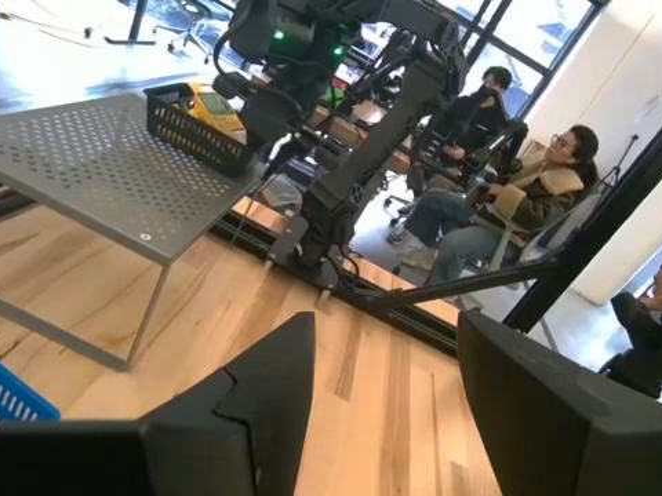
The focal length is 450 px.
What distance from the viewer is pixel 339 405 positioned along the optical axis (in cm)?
55.8

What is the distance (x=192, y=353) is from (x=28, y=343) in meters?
0.159

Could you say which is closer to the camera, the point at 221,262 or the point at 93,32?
the point at 221,262

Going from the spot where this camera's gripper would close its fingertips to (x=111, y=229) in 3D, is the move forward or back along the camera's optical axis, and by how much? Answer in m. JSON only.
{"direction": "forward", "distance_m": 0.283}

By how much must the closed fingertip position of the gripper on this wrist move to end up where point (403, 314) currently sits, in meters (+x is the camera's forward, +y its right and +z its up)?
(0.671, 0.113, -0.097)

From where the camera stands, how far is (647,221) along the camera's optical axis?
3.798 metres

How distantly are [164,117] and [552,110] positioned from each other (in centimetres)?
437.5

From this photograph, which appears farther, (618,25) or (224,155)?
(618,25)

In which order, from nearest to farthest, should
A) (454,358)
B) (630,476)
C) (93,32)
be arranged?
(630,476), (454,358), (93,32)

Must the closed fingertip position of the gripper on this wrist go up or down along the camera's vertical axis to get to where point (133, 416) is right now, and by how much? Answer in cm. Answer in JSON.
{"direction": "down", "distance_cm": 14.0}

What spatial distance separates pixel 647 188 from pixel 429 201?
2.080 m

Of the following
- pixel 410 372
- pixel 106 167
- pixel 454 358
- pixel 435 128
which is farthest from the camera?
pixel 435 128

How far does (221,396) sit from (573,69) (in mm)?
4775

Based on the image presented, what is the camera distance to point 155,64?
4.285 m

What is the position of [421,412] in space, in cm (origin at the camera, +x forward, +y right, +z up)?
(61.7, 12.7, -23.1)

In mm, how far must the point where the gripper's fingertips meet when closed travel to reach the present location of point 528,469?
45

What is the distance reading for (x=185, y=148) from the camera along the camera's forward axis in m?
0.578

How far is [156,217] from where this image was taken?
434 millimetres

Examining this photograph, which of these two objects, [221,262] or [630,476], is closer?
[630,476]

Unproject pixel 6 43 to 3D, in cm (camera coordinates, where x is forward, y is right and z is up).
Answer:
(313.4, -221.7, 140.0)

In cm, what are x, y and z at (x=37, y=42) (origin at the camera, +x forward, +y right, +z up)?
(340.8, -218.2, 153.7)

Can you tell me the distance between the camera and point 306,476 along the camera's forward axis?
0.456 metres

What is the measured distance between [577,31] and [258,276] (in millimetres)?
4419

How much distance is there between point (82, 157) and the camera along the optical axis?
462mm

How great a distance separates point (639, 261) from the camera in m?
3.895

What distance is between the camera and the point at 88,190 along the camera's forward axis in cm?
42.0

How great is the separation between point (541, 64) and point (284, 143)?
430.9cm
